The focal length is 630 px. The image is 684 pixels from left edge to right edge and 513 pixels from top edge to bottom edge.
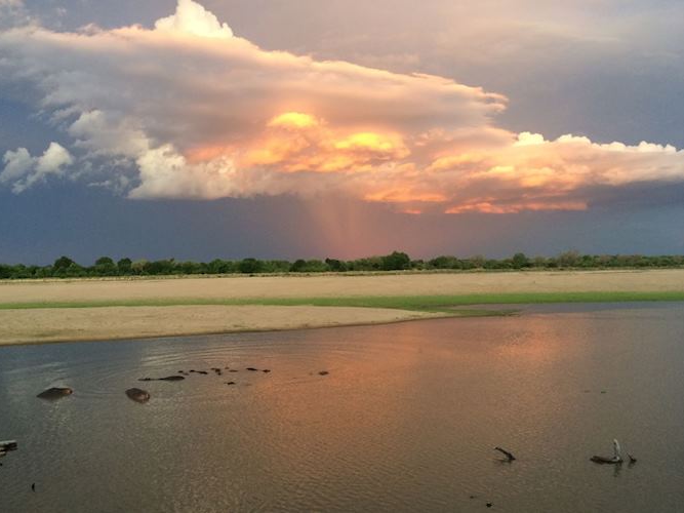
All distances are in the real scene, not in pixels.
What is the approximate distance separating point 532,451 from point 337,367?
1182cm

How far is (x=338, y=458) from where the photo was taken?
14.7 meters

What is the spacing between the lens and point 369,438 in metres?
16.2

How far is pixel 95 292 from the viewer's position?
6801 cm

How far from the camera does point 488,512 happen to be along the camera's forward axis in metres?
11.7

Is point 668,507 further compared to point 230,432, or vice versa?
point 230,432

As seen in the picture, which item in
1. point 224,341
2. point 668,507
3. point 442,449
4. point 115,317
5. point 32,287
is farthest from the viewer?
point 32,287

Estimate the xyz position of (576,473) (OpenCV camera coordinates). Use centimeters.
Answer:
(508, 469, 1357)

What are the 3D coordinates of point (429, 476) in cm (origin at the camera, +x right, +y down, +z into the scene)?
(188, 475, 1352)

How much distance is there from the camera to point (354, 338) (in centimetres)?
3423

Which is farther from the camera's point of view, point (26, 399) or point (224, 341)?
point (224, 341)

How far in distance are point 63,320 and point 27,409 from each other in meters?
23.9

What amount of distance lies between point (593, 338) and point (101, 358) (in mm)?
24585

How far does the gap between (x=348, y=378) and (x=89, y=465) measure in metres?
11.0

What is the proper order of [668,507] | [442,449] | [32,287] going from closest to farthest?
[668,507] < [442,449] < [32,287]

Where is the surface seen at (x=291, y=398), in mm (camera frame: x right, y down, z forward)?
(-1656, 4684, 20594)

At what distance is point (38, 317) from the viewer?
4328 centimetres

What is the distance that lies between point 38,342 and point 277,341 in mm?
13275

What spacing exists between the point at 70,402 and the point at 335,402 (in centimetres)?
884

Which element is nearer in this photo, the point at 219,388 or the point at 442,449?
the point at 442,449

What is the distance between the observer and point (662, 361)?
25854mm

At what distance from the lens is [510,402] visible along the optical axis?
19.5 m

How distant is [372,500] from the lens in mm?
12372
